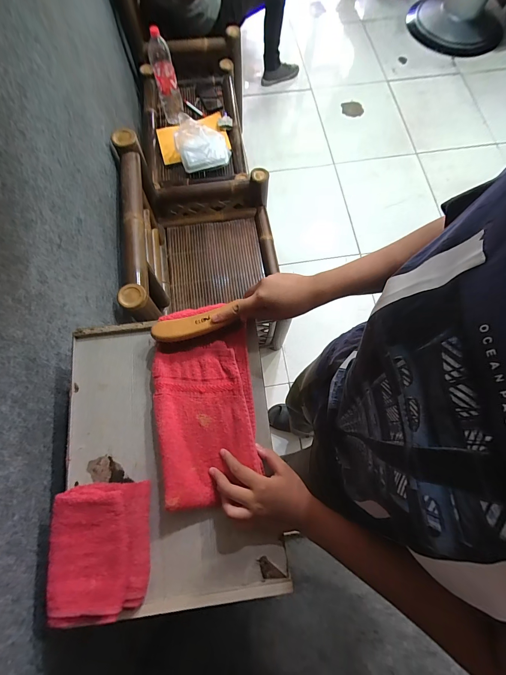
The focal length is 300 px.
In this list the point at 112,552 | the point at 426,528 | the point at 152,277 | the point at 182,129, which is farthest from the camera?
the point at 182,129

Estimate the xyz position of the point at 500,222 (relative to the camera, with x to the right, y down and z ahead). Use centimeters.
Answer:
(16.2, -7.5, 19.9)

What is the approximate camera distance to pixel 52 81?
2.041 ft

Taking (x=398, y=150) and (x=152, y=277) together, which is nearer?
(x=152, y=277)

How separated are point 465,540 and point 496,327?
131mm

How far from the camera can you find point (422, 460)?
21.5 cm

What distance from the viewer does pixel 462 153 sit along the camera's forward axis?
1.660 meters

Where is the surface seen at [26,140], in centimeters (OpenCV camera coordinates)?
(-39.0, -33.9, 52.1)

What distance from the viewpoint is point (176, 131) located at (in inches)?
44.36

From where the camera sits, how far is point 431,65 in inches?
66.81

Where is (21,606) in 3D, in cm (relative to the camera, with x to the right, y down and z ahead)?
(-28.0, 32.6, 36.6)

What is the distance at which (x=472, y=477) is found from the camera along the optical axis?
7.24 inches

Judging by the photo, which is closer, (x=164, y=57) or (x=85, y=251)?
(x=85, y=251)

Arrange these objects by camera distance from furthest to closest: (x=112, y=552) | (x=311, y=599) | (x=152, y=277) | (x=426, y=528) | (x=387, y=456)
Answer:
(x=152, y=277) → (x=311, y=599) → (x=112, y=552) → (x=387, y=456) → (x=426, y=528)

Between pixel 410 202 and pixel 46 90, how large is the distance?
1.611m

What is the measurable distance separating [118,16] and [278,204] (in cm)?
100.6

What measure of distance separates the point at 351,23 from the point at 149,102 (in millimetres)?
1416

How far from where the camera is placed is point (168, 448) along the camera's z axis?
421 mm

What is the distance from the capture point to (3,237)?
1.424 ft

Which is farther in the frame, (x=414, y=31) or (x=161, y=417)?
(x=414, y=31)

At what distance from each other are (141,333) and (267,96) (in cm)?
183.6

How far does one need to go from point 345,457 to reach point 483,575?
18.3 cm

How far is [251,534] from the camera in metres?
0.417
